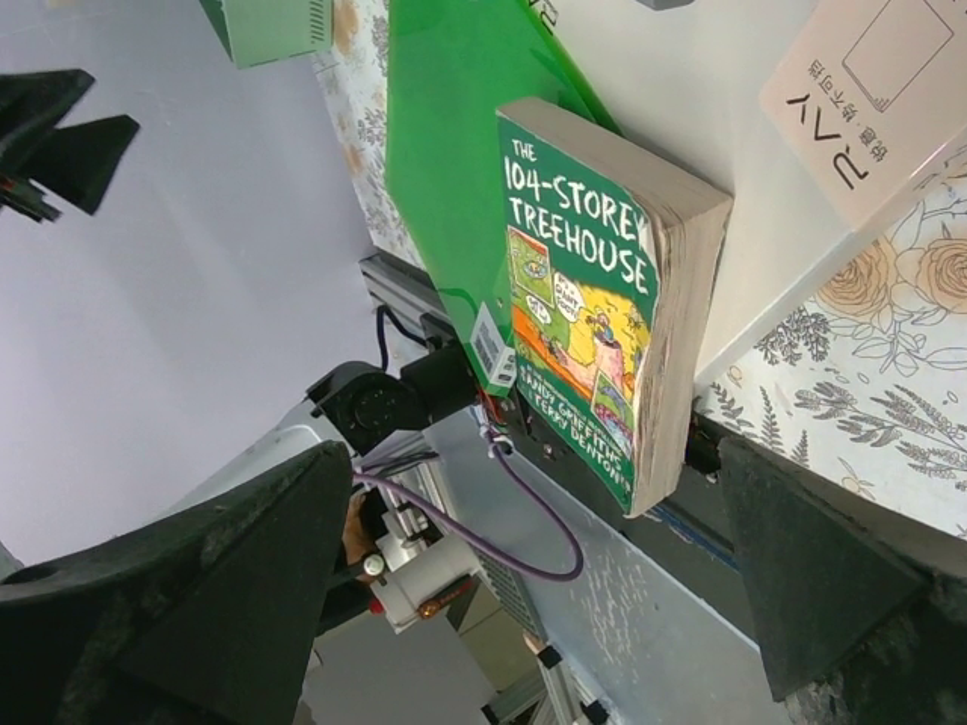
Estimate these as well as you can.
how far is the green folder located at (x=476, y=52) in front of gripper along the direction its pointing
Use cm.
30.9 cm.
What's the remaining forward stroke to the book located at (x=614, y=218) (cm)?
14.3 cm.
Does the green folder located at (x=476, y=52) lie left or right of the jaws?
Left.
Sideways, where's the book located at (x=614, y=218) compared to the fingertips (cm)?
Right 3.3 cm.
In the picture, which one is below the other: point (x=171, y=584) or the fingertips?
Point (x=171, y=584).
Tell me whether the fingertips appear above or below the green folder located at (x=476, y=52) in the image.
Below.
